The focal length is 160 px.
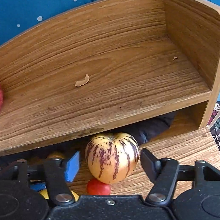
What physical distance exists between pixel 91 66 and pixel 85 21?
0.054 m

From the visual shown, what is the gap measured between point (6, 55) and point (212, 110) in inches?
10.10

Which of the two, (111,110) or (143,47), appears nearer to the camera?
(111,110)

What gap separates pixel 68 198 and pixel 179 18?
0.173 meters

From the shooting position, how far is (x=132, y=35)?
178mm

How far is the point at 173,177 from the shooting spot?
7.1 centimetres

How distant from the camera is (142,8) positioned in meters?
0.154

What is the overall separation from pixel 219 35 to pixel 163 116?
100 mm

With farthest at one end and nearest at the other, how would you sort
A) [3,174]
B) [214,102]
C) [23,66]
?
1. [23,66]
2. [214,102]
3. [3,174]

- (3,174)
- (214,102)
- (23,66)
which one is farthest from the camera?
(23,66)

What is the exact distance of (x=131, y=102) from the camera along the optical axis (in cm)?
13.8

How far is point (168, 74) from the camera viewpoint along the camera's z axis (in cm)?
14.4

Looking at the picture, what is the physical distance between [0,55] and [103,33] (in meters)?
0.138

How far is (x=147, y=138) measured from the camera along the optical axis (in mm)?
167

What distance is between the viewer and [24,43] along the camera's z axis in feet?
0.535

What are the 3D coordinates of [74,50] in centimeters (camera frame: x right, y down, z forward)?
(-4.4, -7.3, 18.4)

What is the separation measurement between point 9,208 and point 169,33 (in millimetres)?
215

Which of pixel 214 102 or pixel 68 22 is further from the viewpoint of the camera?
pixel 68 22

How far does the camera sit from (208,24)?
0.090 meters

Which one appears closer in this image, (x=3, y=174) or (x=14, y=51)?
(x=3, y=174)

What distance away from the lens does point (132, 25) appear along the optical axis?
6.69 inches

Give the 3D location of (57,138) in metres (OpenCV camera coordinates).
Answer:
(-0.048, 0.026, 0.140)

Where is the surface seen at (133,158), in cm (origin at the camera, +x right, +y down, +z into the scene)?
(2.1, 4.4, 13.8)
